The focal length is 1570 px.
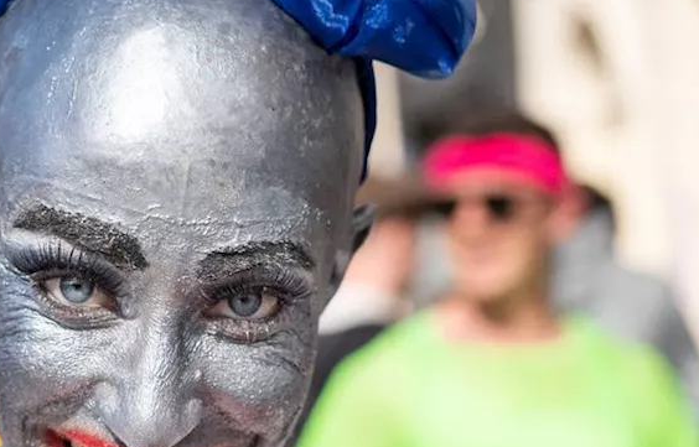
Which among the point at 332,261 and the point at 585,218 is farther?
the point at 585,218

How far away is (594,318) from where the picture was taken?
466 cm

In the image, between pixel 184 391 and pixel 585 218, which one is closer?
pixel 184 391

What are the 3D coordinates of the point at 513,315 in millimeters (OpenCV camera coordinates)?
(359, 201, 3432)

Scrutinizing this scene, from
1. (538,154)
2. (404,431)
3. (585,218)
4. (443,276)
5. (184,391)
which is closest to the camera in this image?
(184,391)

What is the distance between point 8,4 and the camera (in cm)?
141

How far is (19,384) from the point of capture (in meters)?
1.32

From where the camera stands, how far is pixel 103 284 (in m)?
1.31

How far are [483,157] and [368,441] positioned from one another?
3.02ft

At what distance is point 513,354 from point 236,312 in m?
2.04

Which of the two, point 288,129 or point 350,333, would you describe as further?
point 350,333

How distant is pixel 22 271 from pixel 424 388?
1.92m

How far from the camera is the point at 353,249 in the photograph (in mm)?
1543

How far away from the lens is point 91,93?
1.30m

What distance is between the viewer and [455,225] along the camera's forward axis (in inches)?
146

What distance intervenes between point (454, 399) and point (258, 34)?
6.29ft

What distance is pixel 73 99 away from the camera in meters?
1.30

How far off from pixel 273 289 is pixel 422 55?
0.25 meters

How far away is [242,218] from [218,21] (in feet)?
0.56

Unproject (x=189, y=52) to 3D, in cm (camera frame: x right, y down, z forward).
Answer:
(-13, -14, 131)

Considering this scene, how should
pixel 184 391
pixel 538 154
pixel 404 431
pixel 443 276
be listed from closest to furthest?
1. pixel 184 391
2. pixel 404 431
3. pixel 538 154
4. pixel 443 276

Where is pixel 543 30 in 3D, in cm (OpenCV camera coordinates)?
(190, -189, 1533)

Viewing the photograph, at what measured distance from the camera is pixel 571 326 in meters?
3.47
